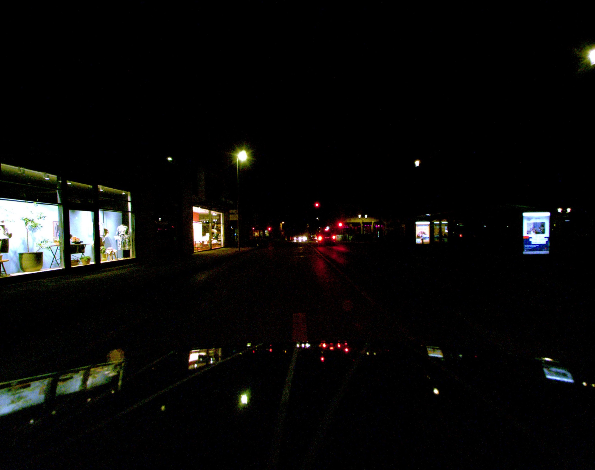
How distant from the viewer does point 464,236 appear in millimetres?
14174

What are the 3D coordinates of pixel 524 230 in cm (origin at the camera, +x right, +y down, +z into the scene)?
(1008, -30, 931)

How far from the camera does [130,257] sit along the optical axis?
1124cm

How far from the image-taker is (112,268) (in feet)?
29.8

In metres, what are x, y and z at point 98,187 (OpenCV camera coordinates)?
(-8.16, -2.04, 8.52)

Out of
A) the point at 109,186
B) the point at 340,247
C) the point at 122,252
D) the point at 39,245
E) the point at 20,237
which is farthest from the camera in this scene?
the point at 340,247

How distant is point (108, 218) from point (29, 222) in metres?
2.94

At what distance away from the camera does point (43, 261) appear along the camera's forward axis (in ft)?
24.0

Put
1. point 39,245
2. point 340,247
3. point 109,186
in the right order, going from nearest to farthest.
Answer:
point 39,245 < point 109,186 < point 340,247

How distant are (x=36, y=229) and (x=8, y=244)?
28.9 inches

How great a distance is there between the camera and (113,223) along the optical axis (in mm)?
10047

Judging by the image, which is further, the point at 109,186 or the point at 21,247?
the point at 109,186

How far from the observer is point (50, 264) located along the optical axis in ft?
24.9

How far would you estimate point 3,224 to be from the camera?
6.40 meters

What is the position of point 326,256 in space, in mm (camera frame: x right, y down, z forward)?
(1903, 1295, 14375)

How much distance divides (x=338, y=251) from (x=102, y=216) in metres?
14.6

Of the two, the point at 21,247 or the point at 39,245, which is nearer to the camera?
the point at 21,247

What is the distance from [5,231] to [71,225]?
81.4 inches

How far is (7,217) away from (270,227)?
44.4 metres

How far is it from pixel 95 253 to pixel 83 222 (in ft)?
5.08

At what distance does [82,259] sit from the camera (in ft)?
28.3

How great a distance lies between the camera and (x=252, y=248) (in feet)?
71.9
